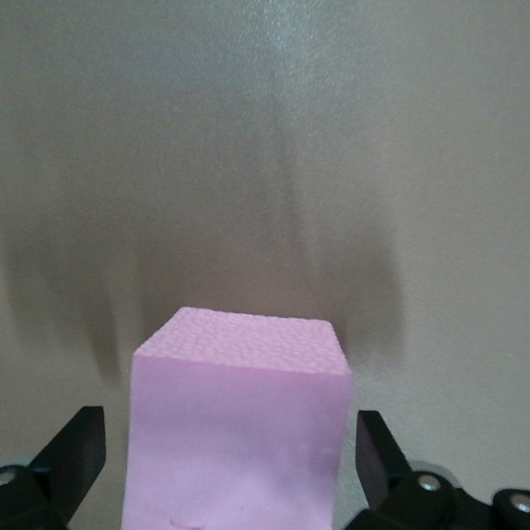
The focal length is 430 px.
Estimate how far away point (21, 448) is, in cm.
18.0
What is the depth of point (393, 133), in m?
0.158
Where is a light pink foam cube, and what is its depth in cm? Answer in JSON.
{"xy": [241, 396], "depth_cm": 11.4}
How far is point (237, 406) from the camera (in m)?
0.114
